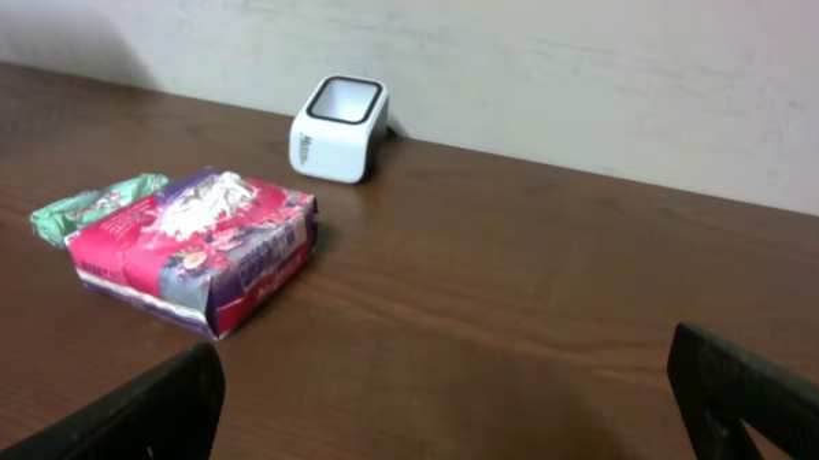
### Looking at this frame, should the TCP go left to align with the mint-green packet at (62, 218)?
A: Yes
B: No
A: Yes

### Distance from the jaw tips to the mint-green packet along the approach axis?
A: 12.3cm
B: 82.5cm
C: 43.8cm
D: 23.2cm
D: 23.2cm

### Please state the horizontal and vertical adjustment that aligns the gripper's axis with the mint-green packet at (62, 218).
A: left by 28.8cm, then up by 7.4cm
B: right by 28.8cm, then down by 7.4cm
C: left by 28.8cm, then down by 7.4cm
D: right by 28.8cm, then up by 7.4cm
C: left by 28.8cm, then down by 7.4cm

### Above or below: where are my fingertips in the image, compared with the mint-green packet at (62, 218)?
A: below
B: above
A: below

